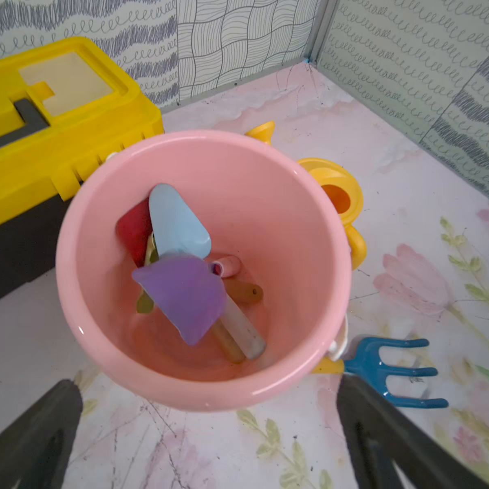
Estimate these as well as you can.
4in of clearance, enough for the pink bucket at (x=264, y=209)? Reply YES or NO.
NO
